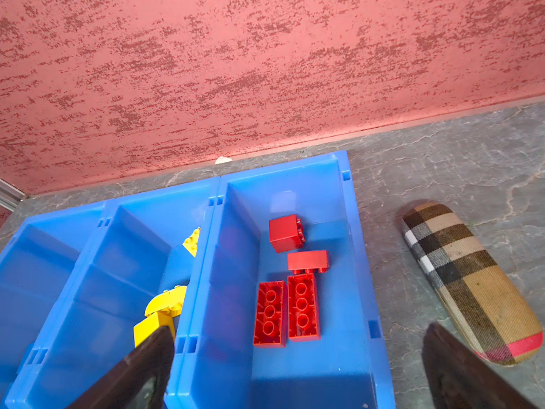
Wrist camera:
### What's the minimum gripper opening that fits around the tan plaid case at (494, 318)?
about 62 mm

